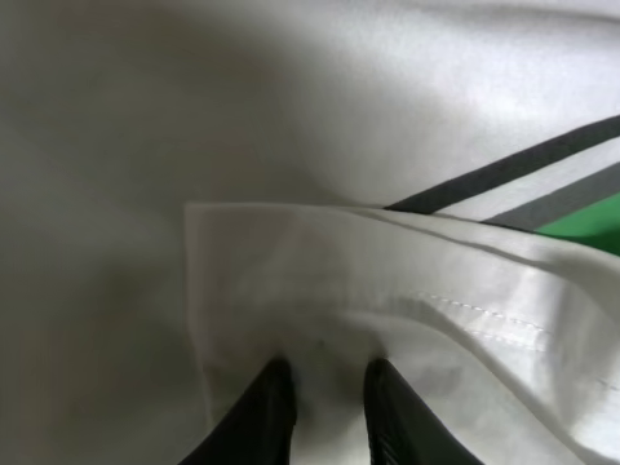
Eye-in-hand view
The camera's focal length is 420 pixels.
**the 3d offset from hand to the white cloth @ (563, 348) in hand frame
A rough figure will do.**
6 cm right, 0 cm up and 1 cm forward

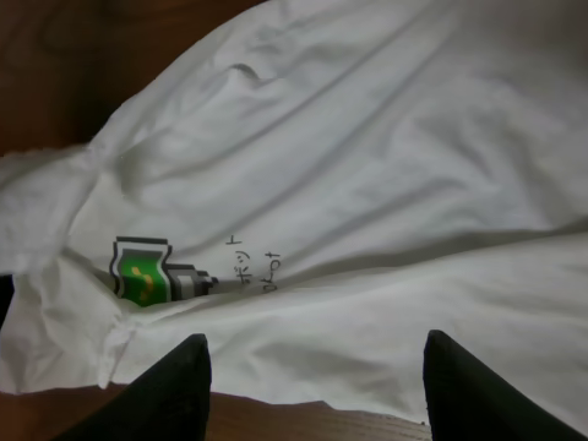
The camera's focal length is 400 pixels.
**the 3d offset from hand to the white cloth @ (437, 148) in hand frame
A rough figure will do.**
8 cm right, 1 cm up and 17 cm forward

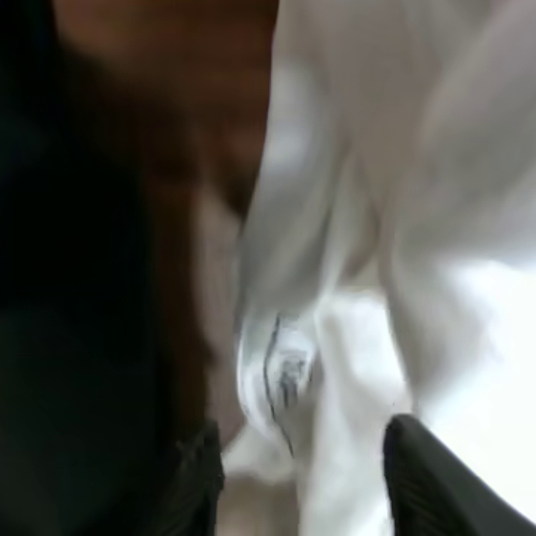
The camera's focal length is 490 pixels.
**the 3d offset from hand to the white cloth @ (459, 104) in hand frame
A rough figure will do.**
3 cm right, 6 cm up and 3 cm forward

